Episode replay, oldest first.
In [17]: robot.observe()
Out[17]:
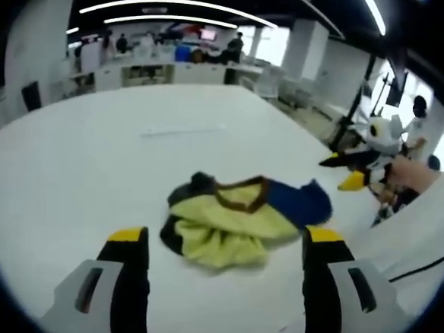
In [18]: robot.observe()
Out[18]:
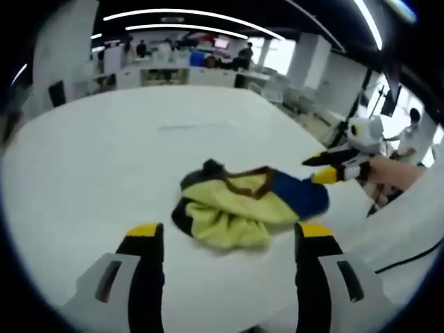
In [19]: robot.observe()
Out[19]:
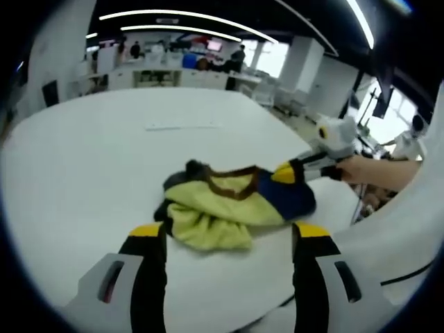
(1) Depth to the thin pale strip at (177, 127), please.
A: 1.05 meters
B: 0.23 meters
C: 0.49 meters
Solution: C
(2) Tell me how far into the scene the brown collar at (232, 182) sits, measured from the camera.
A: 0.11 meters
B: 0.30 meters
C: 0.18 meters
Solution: B
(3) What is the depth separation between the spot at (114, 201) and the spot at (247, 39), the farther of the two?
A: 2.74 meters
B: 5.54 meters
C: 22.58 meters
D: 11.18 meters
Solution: B
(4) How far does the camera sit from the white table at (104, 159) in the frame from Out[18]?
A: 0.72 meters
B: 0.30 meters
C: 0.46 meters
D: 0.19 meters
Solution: B
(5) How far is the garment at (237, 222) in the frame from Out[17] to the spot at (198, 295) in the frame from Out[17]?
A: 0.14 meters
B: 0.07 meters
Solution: A
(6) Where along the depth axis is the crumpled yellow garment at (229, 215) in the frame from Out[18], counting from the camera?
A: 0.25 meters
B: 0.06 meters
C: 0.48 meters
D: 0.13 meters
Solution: A
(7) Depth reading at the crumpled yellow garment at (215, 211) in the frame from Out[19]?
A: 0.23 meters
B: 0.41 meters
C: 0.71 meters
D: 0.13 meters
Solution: A
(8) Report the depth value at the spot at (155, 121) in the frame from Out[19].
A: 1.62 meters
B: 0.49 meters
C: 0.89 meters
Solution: B
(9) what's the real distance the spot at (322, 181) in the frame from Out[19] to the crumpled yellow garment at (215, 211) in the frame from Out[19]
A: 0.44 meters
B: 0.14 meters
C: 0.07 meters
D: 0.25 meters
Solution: A
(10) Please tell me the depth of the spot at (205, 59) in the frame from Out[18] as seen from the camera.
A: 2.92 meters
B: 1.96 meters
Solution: B
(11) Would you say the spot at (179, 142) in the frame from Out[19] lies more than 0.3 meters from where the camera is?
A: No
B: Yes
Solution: B
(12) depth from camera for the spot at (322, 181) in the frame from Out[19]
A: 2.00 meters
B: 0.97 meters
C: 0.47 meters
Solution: C
